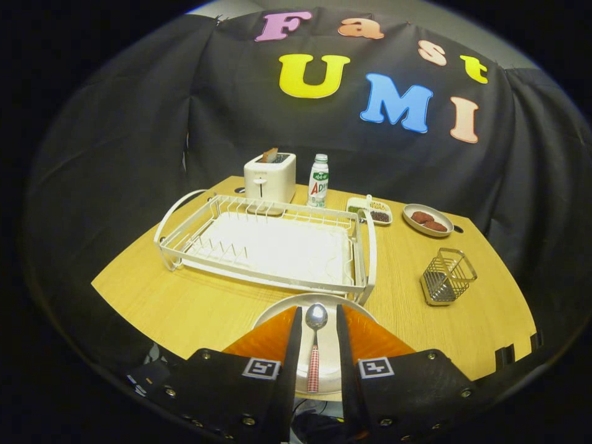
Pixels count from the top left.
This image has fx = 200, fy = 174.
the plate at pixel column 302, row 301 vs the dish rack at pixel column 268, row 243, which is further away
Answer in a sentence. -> Comparing how far the plate at pixel column 302, row 301 and the dish rack at pixel column 268, row 243 are from the camera, the farther is the dish rack.
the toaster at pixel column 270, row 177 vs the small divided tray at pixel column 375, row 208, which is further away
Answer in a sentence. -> Comparing how far the toaster at pixel column 270, row 177 and the small divided tray at pixel column 375, row 208 are from the camera, the farther is the small divided tray.
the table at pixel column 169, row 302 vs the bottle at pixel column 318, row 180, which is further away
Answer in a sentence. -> Comparing how far the table at pixel column 169, row 302 and the bottle at pixel column 318, row 180 are from the camera, the farther is the bottle.
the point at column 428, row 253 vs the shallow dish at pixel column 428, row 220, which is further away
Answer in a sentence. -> Comparing how far the point at column 428, row 253 and the shallow dish at pixel column 428, row 220 are from the camera, the farther is the shallow dish at pixel column 428, row 220.
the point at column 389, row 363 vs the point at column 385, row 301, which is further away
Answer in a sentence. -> Comparing how far the point at column 389, row 363 and the point at column 385, row 301 are from the camera, the farther is the point at column 385, row 301.
